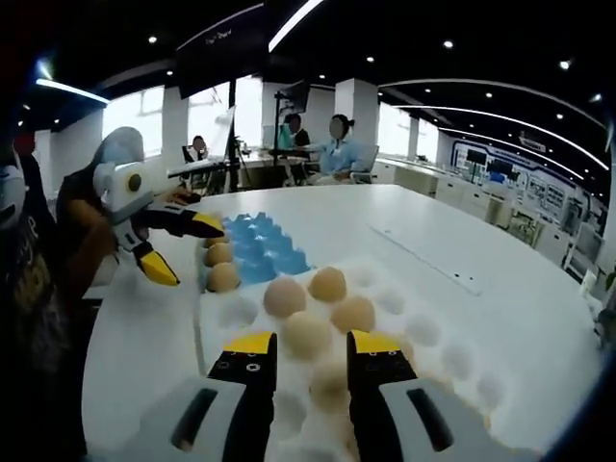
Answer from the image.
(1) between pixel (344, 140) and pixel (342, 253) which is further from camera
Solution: pixel (344, 140)
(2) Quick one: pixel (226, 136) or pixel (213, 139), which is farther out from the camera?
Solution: pixel (213, 139)
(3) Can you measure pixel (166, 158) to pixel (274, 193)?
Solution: 4248 mm
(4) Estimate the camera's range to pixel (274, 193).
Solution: 724 mm
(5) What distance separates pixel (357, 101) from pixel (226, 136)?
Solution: 3981 mm
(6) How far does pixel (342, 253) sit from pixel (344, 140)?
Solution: 2036 mm
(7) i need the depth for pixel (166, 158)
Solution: 3302 mm
